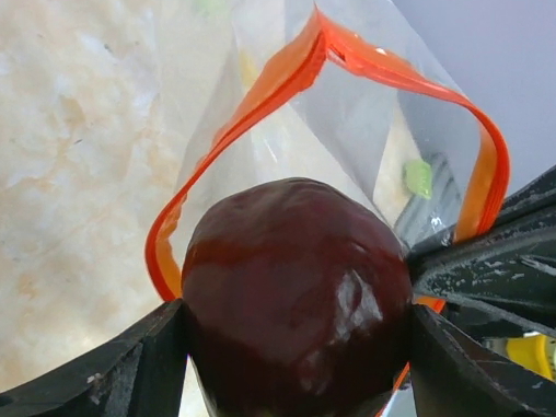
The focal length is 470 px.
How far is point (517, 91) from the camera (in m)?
0.616
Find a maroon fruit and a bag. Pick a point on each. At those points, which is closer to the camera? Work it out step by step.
Maroon fruit: at (297, 285), depth: about 11.9 cm
Bag: at (342, 112), depth: about 53.1 cm
Depths: 11.9 < 53.1
Closer: maroon fruit
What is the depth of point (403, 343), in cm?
13.2
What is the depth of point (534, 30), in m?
0.564
